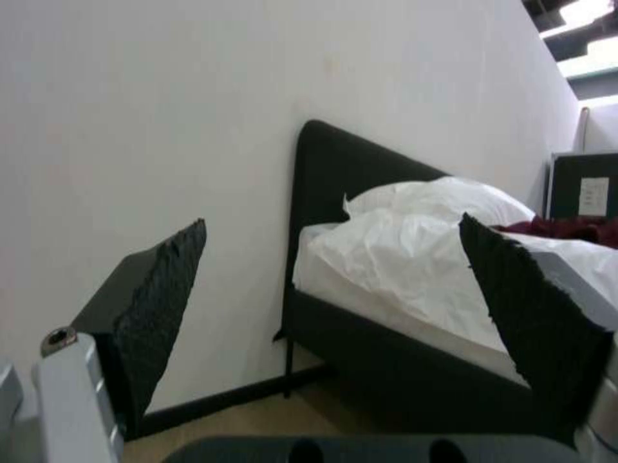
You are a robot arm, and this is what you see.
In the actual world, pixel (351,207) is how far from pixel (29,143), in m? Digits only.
1.025
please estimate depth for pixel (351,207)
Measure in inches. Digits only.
51.4
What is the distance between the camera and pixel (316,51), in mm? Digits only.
1297
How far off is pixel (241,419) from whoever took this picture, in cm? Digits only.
110.5
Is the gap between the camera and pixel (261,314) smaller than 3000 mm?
Yes.
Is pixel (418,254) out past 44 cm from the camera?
Yes.
